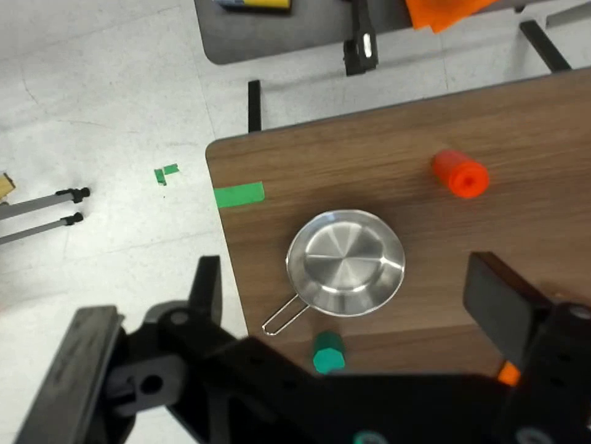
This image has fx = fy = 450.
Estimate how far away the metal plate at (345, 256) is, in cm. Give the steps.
Physical size ≈ 14.0 cm
Opposite edges: (286, 263), (404, 263)
Apparent size = 404 - 286 = 118 px
Distance = focal length · physical size / apparent size = 450 · 14.0 / 118 = 53.4 cm
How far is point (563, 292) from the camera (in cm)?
54.3
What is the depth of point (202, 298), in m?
0.126
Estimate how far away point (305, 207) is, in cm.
54.9
